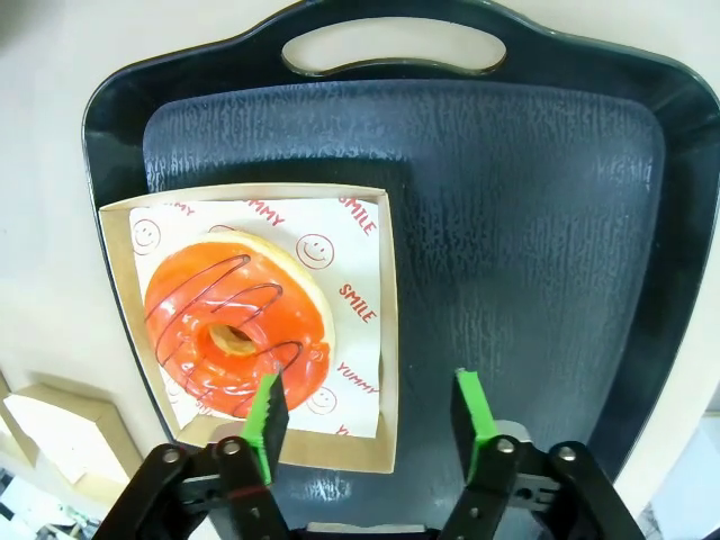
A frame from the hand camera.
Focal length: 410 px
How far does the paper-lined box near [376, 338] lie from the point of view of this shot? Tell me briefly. It's roughly 17.6cm from the lens.
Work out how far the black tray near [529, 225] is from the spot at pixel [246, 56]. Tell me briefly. Best guess: 13.6cm.
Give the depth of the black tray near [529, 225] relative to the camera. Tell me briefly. About 16.7cm from the camera.
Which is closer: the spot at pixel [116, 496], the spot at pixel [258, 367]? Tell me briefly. Should be the spot at pixel [258, 367].
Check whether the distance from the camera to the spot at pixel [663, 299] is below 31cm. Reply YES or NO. YES
